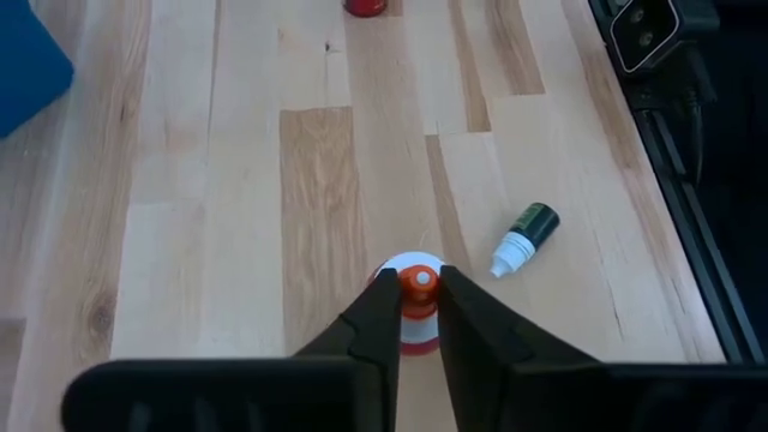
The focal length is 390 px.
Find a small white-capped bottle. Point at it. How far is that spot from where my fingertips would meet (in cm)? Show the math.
Where the fingertips would meet: at (422, 287), depth ≈ 11.0 cm
Small white-capped bottle: at (532, 229), depth ≈ 20.8 cm
Ahead = object depth - fingertip depth = 20.8 - 11.0 = 9.8 cm
Right of the fingertips ≈ 6.8 cm
Down from the fingertips ≈ -1.4 cm
Distance = sqrt(ahead^2 + right^2 + down^2) = sqrt(9.8^2 + 6.8^2 + (-1.4)^2) = 12.0 cm
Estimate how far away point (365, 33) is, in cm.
27.2
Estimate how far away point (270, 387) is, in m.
0.035
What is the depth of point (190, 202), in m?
0.224
